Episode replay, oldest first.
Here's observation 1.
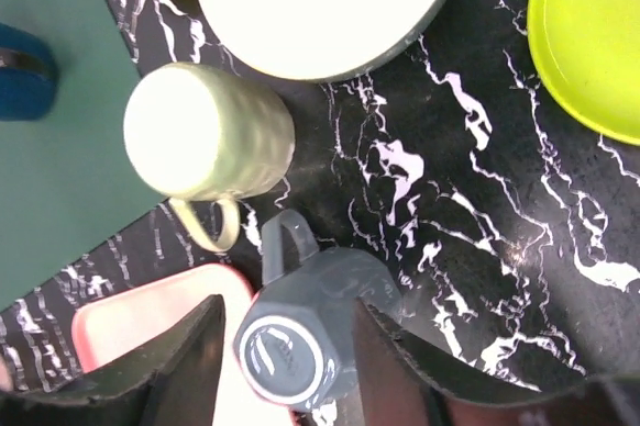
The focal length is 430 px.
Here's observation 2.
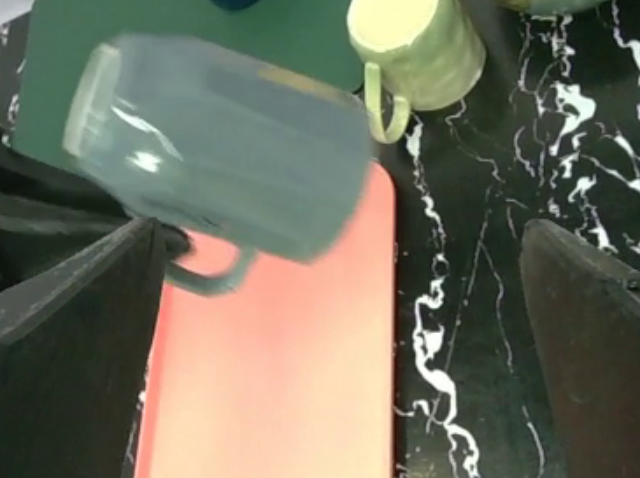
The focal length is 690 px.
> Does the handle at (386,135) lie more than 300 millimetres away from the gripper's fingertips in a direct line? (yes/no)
Yes
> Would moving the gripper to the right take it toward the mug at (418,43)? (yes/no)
Yes
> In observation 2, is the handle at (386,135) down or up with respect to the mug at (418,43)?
Down
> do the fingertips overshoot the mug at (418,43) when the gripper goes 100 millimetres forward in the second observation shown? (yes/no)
No
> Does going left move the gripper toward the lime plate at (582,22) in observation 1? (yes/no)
No
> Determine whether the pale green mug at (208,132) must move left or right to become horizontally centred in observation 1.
Right
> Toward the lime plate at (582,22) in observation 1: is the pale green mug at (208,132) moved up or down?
Up
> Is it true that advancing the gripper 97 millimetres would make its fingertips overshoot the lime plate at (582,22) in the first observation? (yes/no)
No
